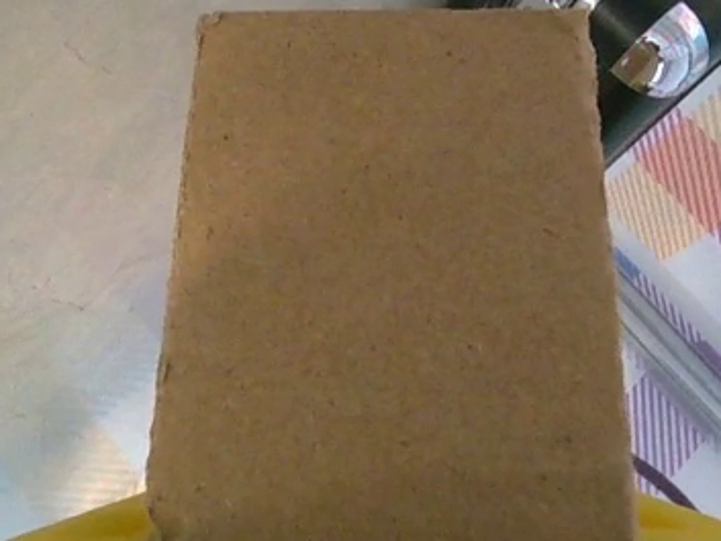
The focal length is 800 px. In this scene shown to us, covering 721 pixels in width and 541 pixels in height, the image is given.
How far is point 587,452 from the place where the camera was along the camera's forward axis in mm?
65

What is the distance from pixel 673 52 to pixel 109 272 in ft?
0.502

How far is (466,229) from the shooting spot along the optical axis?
0.070m

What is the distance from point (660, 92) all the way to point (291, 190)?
0.139 metres

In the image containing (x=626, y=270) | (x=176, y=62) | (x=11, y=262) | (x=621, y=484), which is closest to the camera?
(x=621, y=484)

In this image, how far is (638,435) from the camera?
82.0 centimetres

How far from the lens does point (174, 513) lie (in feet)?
0.210

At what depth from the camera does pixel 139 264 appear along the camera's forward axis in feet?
0.757

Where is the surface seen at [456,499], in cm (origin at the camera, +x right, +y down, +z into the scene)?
(0.8, 1.8, 6.4)

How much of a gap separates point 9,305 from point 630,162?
611 mm

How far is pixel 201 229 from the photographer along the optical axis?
2.75 inches

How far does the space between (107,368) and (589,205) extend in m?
0.262

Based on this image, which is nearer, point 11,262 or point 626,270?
point 11,262

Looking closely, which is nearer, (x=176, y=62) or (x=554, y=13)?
(x=554, y=13)

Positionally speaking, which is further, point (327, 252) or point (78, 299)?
point (78, 299)

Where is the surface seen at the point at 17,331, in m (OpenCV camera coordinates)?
(-0.088, 0.016, 0.207)

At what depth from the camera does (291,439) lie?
0.214 ft

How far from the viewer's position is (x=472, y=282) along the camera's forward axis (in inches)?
2.69

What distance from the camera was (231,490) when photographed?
0.064 meters

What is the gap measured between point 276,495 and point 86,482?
1.523 ft

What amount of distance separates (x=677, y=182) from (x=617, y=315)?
654mm

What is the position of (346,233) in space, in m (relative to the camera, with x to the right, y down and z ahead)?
(-0.001, -0.003, 0.070)

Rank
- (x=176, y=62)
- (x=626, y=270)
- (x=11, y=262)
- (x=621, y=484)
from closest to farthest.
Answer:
(x=621, y=484) < (x=176, y=62) < (x=11, y=262) < (x=626, y=270)
